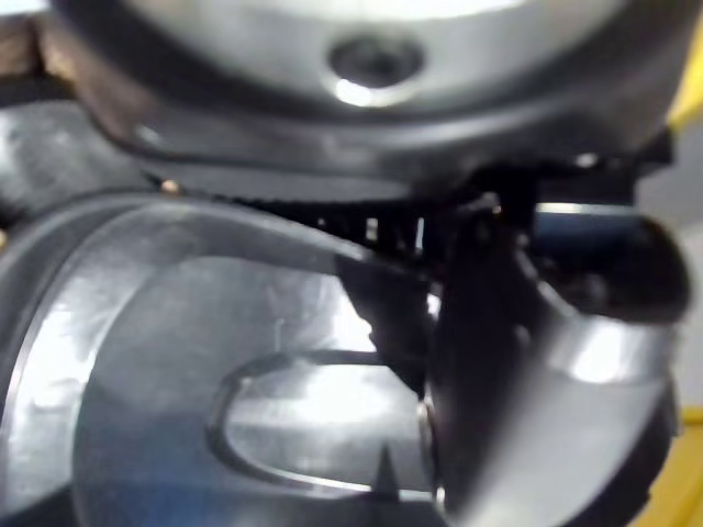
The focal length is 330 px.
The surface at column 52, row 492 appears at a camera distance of 142 millimetres.
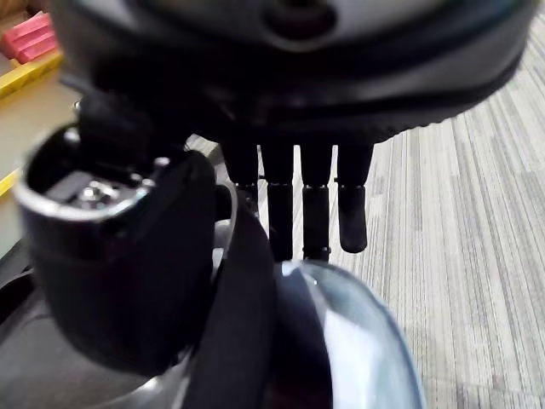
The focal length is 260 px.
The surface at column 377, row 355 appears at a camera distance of 116 millimetres.
